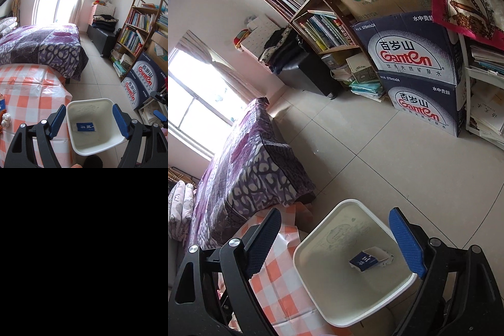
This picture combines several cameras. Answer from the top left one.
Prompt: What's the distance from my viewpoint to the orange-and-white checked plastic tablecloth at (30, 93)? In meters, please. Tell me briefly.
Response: Looking through the camera, the orange-and-white checked plastic tablecloth at (30, 93) is about 0.298 meters away.

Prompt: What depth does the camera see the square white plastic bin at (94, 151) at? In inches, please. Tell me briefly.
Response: The camera sees the square white plastic bin at (94, 151) at a depth of 8.0 inches.

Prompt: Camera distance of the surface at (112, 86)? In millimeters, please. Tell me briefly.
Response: Looking through the camera, the surface at (112, 86) is about 828 millimeters away.

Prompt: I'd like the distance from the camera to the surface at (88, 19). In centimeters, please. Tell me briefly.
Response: Measured from the camera, the surface at (88, 19) is 176.4 centimeters away.

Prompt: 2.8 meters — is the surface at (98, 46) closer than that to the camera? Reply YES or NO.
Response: YES

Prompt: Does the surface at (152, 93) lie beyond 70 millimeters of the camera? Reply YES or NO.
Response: YES

